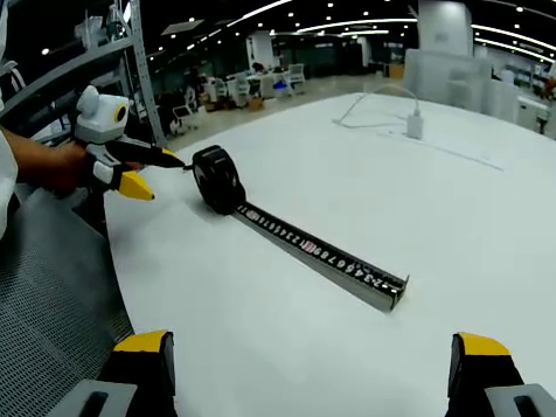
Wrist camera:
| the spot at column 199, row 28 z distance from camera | 4.204 m |
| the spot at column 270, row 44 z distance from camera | 4.769 m |
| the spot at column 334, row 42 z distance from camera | 4.710 m |
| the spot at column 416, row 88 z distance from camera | 0.962 m |
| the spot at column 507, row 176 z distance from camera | 0.298 m |
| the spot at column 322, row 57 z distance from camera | 4.875 m |
